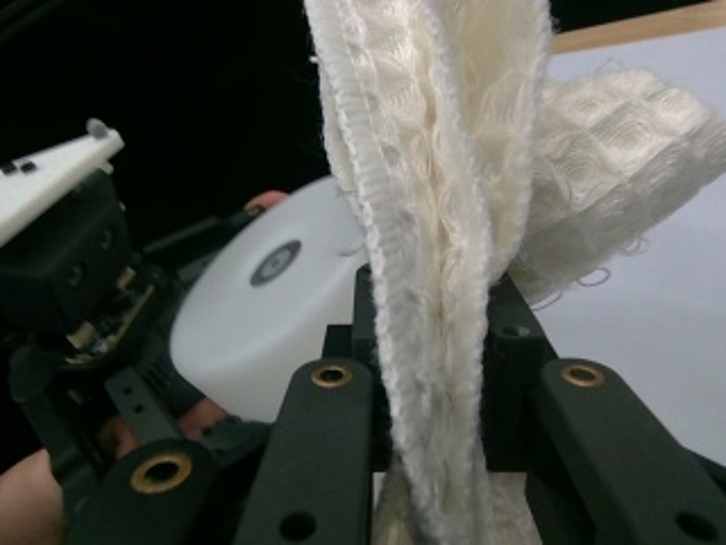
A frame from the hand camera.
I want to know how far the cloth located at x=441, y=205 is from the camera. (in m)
That's 0.078 meters.
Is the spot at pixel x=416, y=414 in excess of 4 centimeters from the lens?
Yes
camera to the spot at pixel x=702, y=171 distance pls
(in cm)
I'd estimate 10.1 centimeters.
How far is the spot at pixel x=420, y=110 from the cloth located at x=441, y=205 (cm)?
approx 1.6 centimeters
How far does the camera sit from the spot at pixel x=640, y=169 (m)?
0.096 meters, roughly.
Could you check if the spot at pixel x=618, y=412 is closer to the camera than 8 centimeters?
Yes
